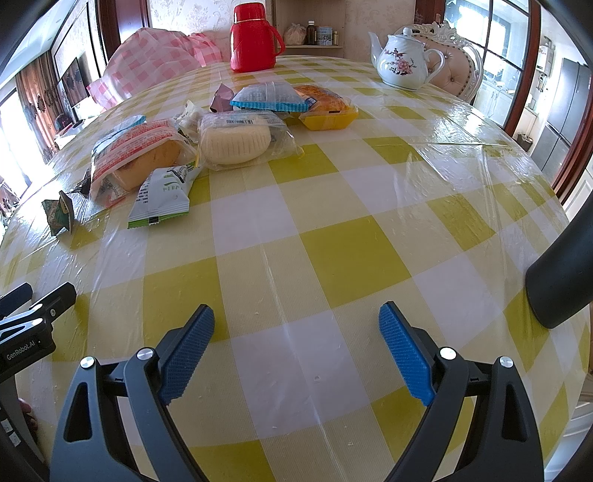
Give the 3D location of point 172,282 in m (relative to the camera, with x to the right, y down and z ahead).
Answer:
(-0.080, 0.026, 0.131)

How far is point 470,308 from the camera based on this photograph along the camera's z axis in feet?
0.37

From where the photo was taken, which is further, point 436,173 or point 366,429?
point 436,173

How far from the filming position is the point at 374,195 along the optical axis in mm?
176

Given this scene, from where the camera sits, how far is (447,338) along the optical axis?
0.341 feet

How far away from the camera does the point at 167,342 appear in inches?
2.95

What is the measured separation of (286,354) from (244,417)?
4.0cm

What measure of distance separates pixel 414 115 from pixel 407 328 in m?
0.37

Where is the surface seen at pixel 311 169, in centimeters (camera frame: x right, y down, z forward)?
(1.3, -6.3, 19.7)

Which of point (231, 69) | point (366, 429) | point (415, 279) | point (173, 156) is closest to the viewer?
point (366, 429)

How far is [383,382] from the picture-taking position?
0.09 meters

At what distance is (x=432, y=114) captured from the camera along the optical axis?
1.060ft

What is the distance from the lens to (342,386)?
94 millimetres

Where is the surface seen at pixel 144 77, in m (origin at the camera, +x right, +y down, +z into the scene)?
(-0.780, -0.849, 0.754)

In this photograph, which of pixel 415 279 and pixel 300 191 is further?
pixel 300 191

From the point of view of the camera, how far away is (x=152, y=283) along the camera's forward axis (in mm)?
130

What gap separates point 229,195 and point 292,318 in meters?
0.11

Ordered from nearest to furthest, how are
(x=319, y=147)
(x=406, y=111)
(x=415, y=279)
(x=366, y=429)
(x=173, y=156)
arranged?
(x=366, y=429) < (x=415, y=279) < (x=173, y=156) < (x=319, y=147) < (x=406, y=111)

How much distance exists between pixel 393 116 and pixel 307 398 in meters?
0.36

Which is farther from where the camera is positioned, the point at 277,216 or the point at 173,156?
the point at 173,156

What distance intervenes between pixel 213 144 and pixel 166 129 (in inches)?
2.34

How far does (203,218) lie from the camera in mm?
164

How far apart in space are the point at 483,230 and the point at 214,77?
70.9 cm
